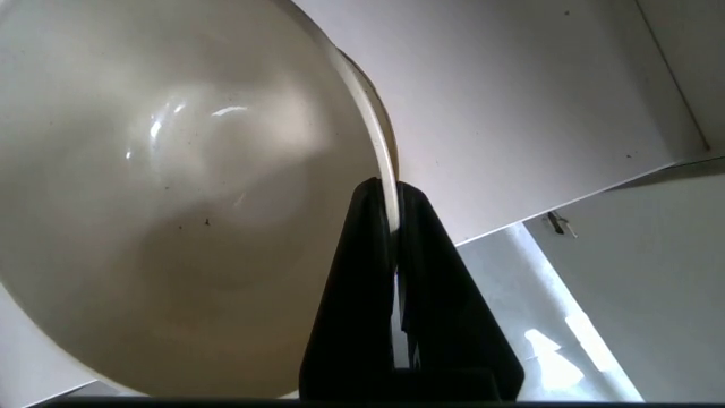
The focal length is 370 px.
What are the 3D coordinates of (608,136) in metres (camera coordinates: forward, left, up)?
(0.212, -0.142, 0.038)

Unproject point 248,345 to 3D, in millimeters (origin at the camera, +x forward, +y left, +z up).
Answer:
(170, 52, -66)

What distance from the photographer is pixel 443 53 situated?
182 mm

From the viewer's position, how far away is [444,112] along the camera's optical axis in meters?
0.182

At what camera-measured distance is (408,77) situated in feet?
0.606

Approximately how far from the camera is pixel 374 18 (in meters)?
0.188

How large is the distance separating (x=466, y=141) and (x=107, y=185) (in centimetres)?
17.5

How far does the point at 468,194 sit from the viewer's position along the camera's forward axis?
18.3 cm

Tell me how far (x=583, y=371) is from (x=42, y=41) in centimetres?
68.0

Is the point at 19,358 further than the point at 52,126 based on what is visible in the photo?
Yes

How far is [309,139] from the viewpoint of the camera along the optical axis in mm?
177

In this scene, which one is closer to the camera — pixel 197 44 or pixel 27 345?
pixel 197 44

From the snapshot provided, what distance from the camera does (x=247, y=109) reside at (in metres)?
0.183

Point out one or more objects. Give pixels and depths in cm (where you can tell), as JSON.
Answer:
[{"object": "small metal fitting", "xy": [562, 222]}, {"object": "white shelf panel", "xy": [521, 102], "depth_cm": 18.3}, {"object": "cream bowl", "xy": [170, 194], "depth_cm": 19.0}]

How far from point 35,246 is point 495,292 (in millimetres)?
548

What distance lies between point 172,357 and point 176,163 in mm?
93

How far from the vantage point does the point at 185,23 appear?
6.05 inches
